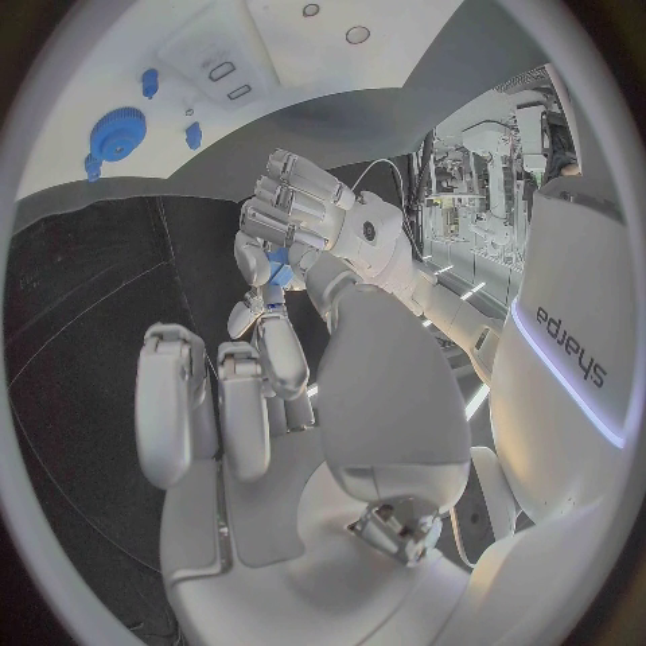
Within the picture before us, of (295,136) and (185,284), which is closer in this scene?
(295,136)

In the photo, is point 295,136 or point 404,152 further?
point 404,152

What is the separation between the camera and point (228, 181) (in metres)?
0.38

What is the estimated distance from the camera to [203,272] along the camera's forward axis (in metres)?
0.80

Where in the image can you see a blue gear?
(116,132)

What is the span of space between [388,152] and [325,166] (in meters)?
0.21

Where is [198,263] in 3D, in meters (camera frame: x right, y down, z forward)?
(-0.599, -0.237, 0.772)

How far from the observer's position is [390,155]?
474mm

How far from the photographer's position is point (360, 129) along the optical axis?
28.5 cm

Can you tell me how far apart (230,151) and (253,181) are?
233mm

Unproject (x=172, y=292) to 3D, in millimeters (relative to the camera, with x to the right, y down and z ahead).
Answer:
(-702, -114, 704)

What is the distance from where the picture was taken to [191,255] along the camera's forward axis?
0.74 m

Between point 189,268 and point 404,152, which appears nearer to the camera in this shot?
point 404,152

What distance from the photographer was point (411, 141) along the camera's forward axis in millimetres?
356

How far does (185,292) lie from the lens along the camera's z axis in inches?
30.62

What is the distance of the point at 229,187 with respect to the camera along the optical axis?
430 mm

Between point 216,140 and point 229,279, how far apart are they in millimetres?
747

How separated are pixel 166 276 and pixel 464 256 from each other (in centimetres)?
422.8
